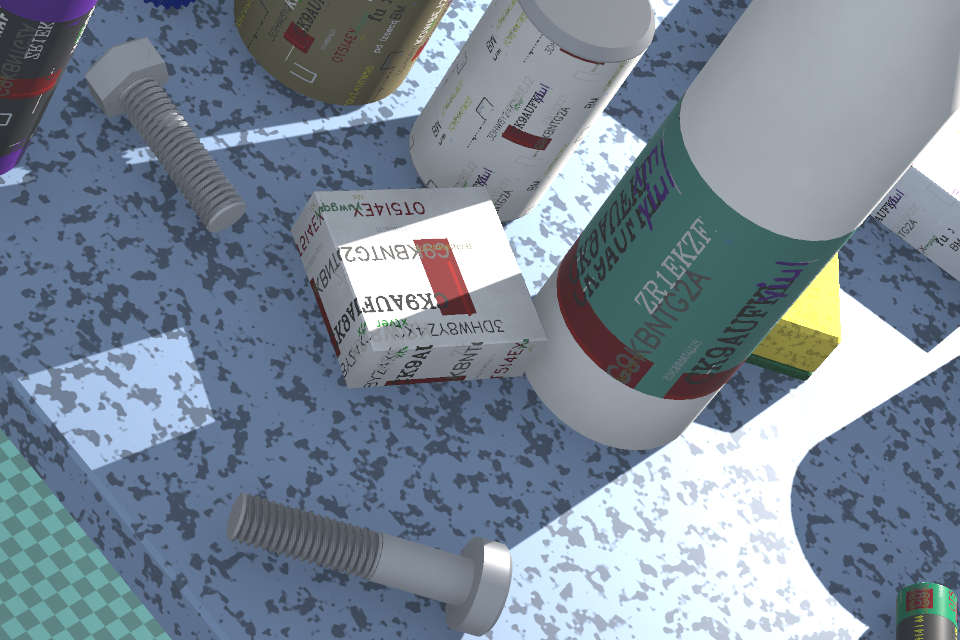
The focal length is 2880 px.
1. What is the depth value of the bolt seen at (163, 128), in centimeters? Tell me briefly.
120 centimetres, roughly.
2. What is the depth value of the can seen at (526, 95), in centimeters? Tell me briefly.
121 centimetres, roughly.
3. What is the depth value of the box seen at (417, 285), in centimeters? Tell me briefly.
120 centimetres, roughly.
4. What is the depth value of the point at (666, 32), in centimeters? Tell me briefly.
141 centimetres, roughly.
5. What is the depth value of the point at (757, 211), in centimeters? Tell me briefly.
112 centimetres, roughly.
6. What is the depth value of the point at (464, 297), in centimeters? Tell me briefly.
121 centimetres, roughly.
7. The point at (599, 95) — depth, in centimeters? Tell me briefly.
The point at (599, 95) sits about 122 centimetres away.
